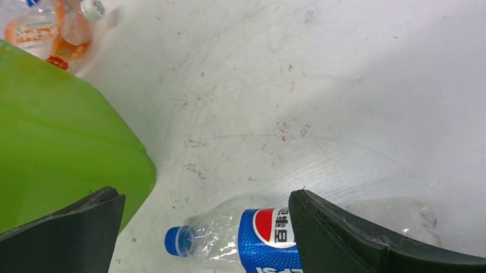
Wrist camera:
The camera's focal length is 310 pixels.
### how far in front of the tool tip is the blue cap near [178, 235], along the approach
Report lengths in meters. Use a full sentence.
Counting only the direction the gripper points, the blue cap near [178, 235] is ahead of the jaw tips by 0.055 meters.

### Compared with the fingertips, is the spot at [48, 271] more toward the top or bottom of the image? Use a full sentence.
The spot at [48, 271] is closer to the bottom edge than the fingertips.

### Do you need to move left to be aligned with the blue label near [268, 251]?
nope

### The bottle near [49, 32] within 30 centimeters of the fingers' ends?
nope

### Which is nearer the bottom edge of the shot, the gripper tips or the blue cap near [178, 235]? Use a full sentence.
The blue cap near [178, 235] is nearer the bottom of the shot than the gripper tips.

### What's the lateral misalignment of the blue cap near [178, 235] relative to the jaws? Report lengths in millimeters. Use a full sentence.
I need to move sideways to line up with the blue cap near [178, 235], and the move is 29 millimeters to the left.

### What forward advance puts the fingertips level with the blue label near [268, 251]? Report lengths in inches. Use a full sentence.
The gripper's remaining advance to be level with the blue label near [268, 251] is 0.6 inches.

